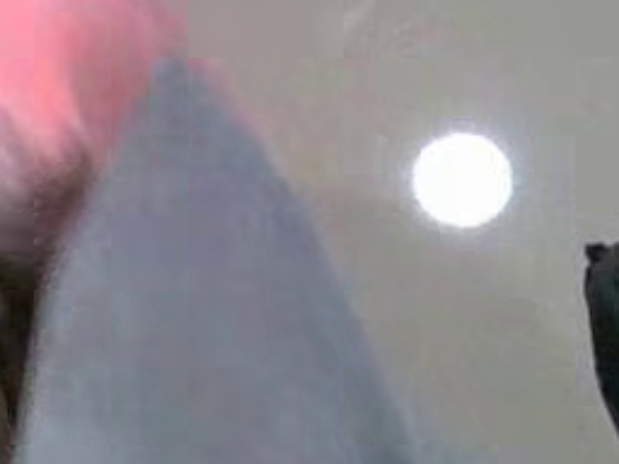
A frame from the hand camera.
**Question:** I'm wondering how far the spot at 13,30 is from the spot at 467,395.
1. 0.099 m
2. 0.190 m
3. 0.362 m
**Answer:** 3

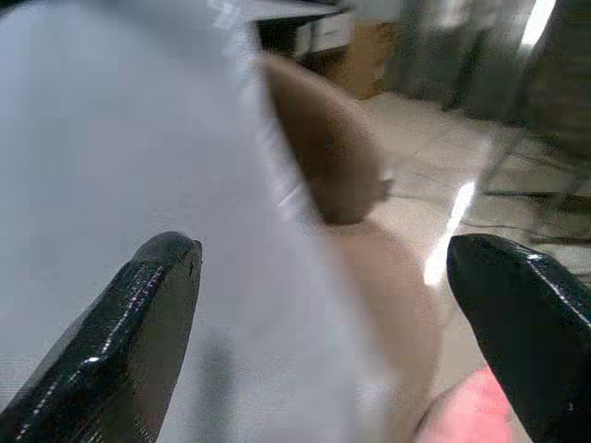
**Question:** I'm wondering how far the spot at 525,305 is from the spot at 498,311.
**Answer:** 0.010 m

